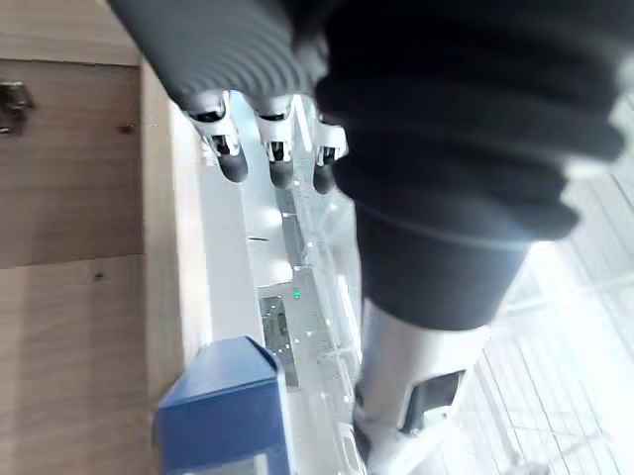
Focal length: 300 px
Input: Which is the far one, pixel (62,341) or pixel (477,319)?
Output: Pixel (62,341) lies farther out.
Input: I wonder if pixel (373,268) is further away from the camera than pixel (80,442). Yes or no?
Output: no
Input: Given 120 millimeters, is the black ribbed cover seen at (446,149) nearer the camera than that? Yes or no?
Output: yes
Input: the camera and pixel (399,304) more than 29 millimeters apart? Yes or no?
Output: yes
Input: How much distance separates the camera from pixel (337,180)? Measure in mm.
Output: Estimated at 68 millimeters.
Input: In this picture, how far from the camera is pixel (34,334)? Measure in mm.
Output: The depth is 290 millimeters.
